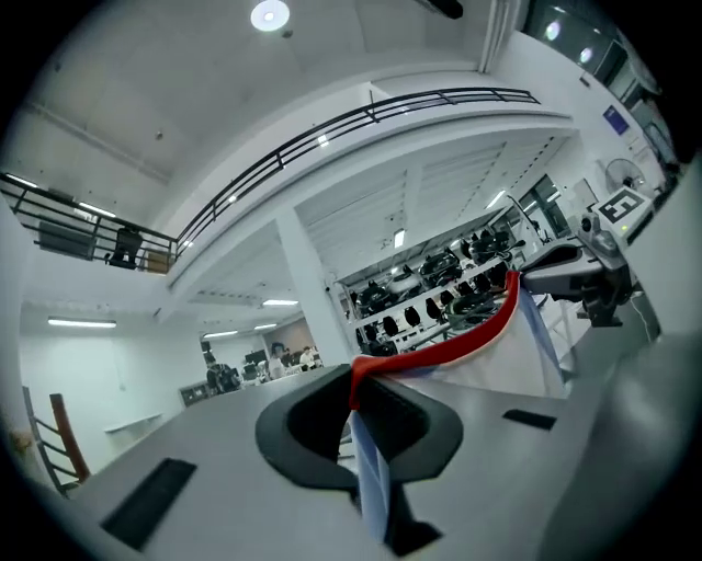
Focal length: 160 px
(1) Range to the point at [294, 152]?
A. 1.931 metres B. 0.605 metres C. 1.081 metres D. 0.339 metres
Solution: A
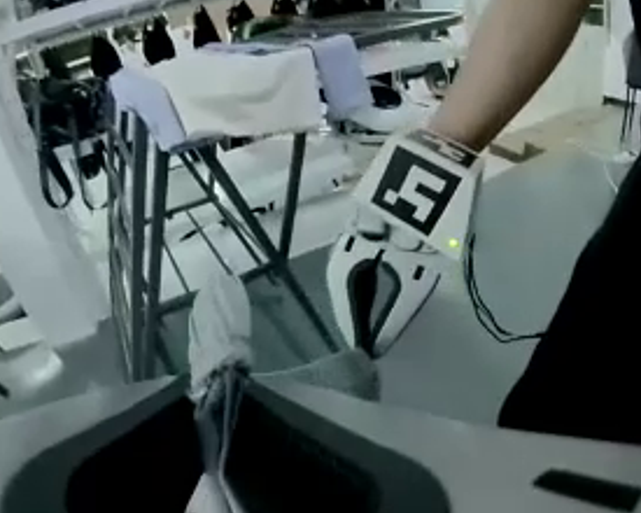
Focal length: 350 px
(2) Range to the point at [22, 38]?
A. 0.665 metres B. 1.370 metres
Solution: A
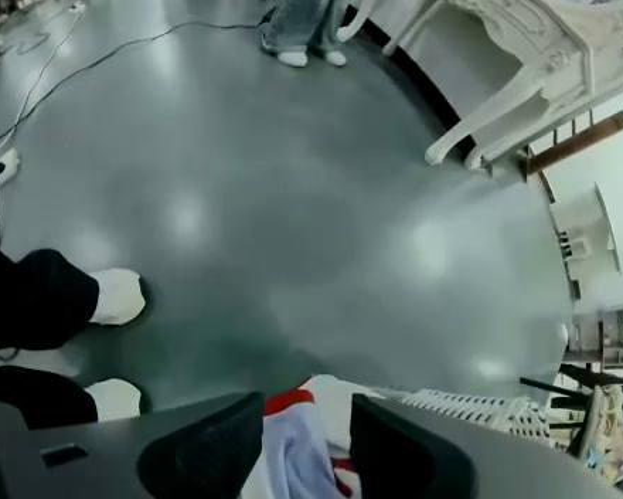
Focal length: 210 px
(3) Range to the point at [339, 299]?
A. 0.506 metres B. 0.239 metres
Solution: A
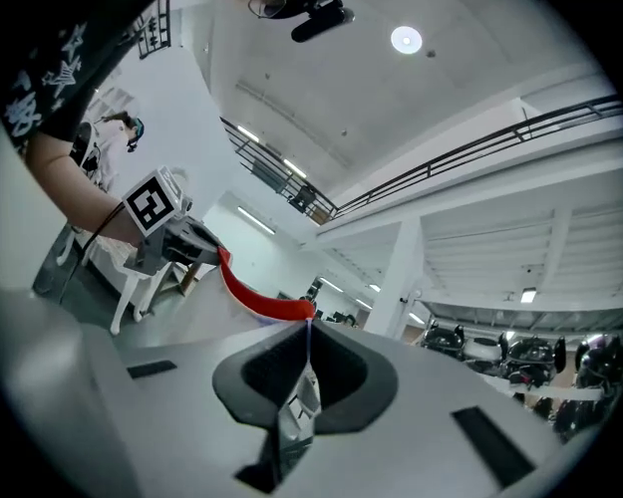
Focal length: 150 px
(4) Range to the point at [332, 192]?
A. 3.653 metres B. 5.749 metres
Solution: B
